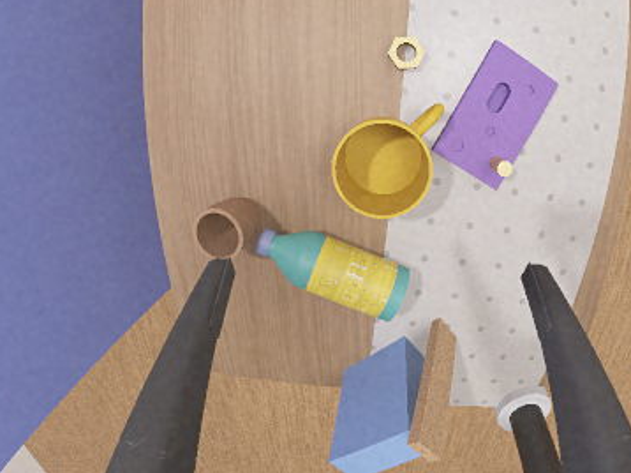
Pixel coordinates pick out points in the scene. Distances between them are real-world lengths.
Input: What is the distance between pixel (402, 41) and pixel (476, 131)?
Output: 11.8 centimetres.
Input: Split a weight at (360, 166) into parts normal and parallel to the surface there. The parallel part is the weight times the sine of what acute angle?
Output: 1°.
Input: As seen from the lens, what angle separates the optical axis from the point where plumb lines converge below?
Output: 24°.
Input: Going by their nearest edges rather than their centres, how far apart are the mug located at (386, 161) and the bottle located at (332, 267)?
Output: 5.4 centimetres.
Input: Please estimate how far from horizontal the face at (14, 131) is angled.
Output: 90°.
